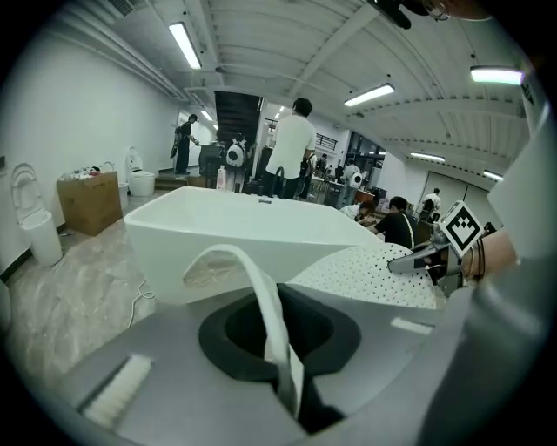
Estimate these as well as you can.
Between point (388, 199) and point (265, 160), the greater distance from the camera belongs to point (388, 199).
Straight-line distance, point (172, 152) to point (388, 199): 7.7m.
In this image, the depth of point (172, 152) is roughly 2.6m.
